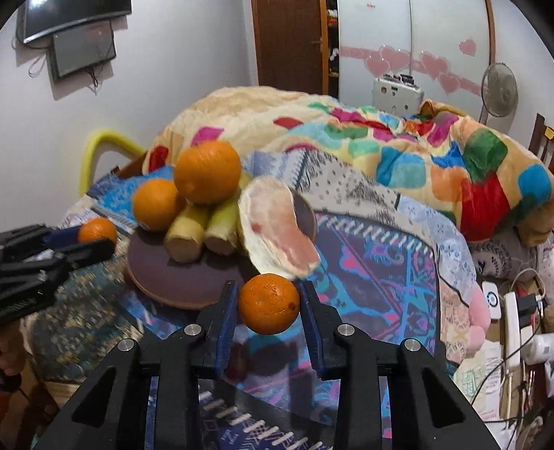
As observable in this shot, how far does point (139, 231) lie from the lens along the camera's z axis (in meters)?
0.216

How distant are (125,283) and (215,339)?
0.569ft

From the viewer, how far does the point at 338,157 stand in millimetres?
403

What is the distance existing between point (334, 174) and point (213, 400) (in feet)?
1.245

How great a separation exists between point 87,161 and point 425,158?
1460 mm

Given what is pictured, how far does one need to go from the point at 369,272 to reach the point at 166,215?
202 mm

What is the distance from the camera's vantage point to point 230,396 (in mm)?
113

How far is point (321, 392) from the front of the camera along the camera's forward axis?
0.374 feet

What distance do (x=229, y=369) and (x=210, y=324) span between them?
6.9cm

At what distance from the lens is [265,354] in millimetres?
138

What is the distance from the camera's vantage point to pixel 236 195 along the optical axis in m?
0.216

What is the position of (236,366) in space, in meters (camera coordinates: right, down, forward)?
(-0.025, 0.091, 0.122)

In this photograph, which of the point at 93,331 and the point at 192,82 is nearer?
the point at 93,331

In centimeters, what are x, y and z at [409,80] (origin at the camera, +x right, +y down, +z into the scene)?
(97.5, -106.0, 117.1)

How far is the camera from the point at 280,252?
158 millimetres

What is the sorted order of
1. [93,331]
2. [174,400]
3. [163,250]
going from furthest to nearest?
[163,250] → [93,331] → [174,400]

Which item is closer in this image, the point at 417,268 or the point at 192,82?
the point at 417,268

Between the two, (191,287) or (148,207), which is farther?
(148,207)

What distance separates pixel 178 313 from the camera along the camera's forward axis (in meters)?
0.161

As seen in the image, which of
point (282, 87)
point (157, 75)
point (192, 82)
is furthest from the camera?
point (282, 87)

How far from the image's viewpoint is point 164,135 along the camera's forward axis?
0.652 meters

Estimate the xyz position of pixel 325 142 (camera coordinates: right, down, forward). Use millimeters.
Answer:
(110, -189, 480)

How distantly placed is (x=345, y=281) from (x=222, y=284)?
0.103 metres
